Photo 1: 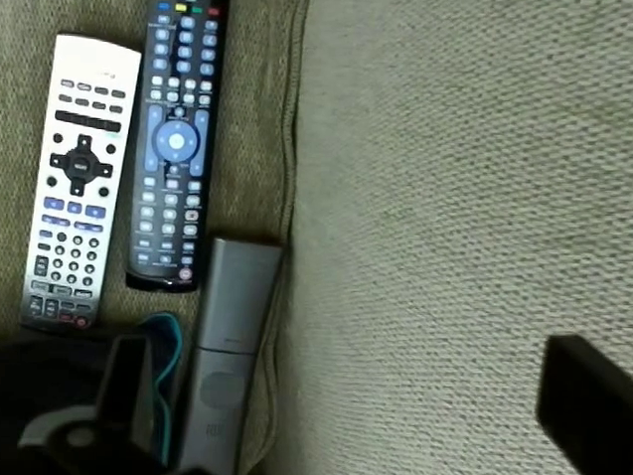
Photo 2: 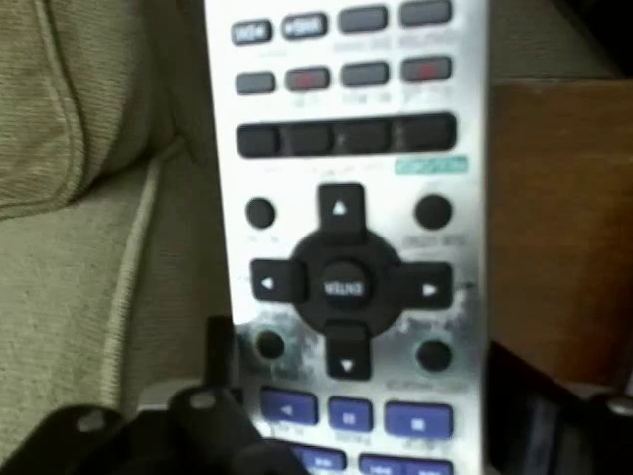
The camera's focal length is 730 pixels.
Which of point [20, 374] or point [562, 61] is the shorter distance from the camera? Point [20, 374]
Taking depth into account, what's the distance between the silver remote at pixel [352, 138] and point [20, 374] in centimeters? About 19.8 centimeters
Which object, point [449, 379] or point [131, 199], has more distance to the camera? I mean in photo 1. Point [131, 199]
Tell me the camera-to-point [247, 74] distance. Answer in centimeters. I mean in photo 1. About 46.9 centimeters
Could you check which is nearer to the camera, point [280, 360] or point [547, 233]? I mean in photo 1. Point [547, 233]
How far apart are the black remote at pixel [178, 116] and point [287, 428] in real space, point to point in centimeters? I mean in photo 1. About 21.3 centimeters
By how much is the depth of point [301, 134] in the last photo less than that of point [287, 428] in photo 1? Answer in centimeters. 33.8 centimeters
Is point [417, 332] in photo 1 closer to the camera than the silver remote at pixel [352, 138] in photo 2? No
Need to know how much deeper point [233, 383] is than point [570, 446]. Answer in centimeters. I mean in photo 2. About 2.7 centimeters
